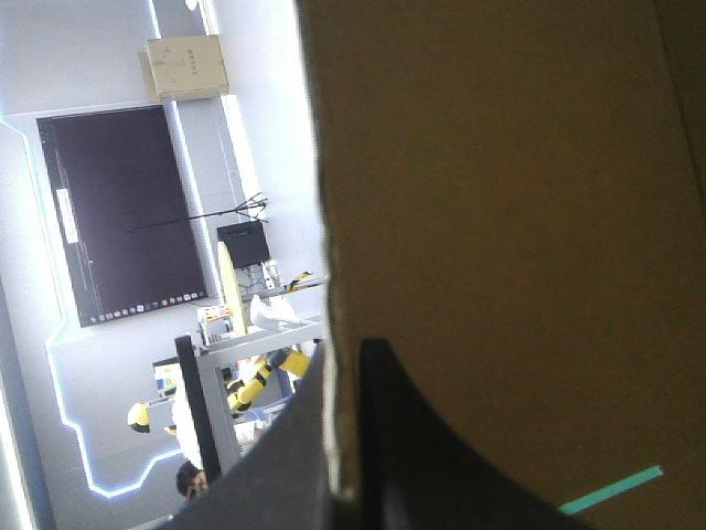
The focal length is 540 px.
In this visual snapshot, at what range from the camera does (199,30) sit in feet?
20.751

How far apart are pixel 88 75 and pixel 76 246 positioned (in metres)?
1.808

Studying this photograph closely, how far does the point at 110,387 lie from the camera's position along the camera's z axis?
17.902 feet

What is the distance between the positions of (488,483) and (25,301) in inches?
243.51

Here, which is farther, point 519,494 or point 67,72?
point 67,72

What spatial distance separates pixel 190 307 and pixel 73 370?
48.26 inches

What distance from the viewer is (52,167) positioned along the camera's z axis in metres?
5.555

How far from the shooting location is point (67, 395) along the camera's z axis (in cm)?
534.2

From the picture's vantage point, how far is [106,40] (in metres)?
5.868

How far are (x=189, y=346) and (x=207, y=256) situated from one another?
409.3 cm

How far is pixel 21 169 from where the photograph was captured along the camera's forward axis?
18.070 ft

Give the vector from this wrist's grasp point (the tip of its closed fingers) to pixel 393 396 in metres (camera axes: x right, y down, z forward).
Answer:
(0.006, -0.005, -0.029)

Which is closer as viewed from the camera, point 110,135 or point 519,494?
point 519,494

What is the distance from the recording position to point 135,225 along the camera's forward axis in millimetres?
5714

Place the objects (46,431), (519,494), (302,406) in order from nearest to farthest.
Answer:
(519,494)
(302,406)
(46,431)

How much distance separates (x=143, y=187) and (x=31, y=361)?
78.88 inches

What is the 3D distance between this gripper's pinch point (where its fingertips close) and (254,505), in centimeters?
5.8

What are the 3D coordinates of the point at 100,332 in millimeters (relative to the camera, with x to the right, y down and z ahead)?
(-2482, 949, 5499)

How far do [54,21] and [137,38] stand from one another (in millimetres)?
816

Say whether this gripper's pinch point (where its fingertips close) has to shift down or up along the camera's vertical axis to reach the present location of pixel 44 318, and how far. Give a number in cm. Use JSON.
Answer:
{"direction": "down", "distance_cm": 75.5}

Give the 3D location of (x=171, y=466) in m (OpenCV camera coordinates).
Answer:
(-1.788, 2.303, 5.545)

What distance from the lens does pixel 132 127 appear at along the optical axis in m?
5.840

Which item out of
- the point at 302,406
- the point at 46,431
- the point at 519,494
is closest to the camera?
the point at 519,494

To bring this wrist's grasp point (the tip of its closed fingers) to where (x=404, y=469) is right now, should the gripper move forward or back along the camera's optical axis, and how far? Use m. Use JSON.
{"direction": "back", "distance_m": 0.049}

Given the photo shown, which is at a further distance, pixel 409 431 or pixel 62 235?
pixel 62 235

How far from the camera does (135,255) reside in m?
5.671

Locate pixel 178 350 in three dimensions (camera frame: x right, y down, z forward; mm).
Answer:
(-604, 398, 1936)
